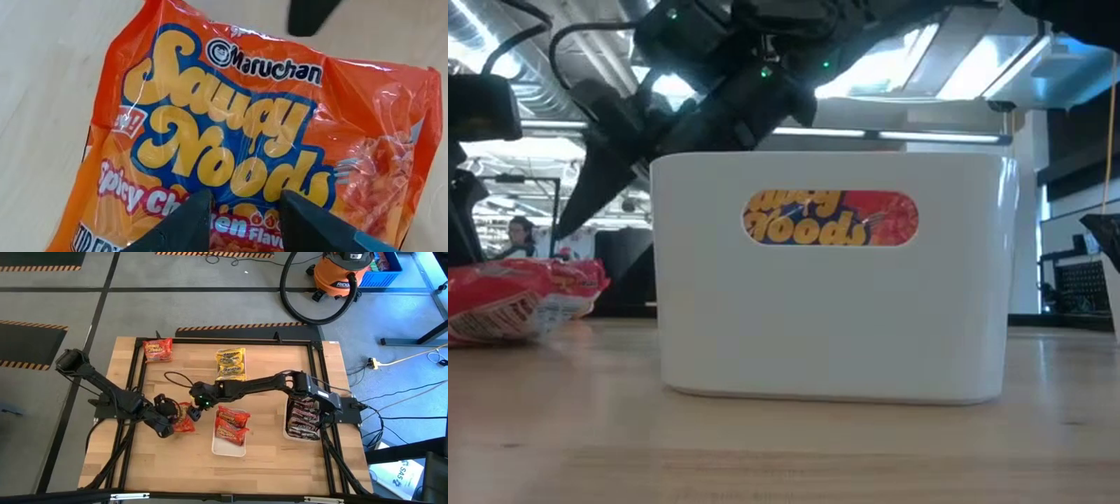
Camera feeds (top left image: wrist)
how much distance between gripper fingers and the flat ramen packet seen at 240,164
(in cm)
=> 1.6 centimeters away.
